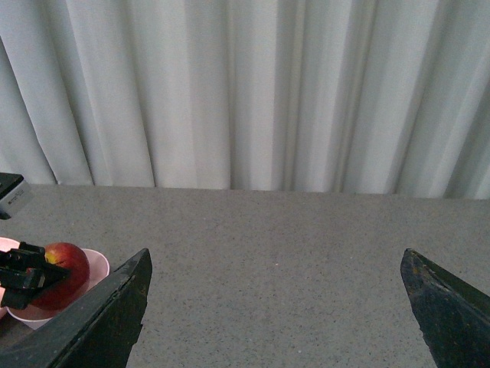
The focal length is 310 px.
**Estimate how far the apple near (63, 254) sits to the left or right of the gripper tips. Tell me briefly.**
23.7 cm left, roughly.

**Compute the lateral displacement of the bowl near (33, 317) from the center of the fingertips. Tell me briefly.**
27.6 cm left to line up with the bowl near (33, 317).

**Along the approach direction, how far is the bowl near (33, 317) past the fingertips? Tell me briefly.**
Roughly 17.1 cm ahead of the tips.

